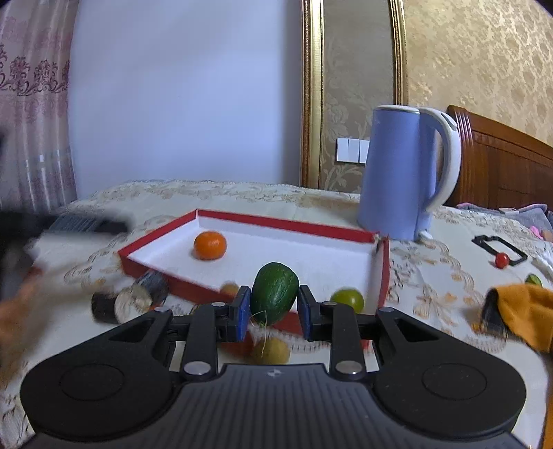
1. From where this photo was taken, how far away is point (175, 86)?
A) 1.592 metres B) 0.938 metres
B
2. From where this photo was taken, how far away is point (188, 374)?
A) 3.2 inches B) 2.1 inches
B
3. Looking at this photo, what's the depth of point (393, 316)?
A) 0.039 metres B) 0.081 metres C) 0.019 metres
B
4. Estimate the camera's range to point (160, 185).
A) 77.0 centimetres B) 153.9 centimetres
A
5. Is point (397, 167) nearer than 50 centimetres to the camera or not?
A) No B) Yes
B
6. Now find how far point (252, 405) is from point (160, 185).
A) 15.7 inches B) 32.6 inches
B
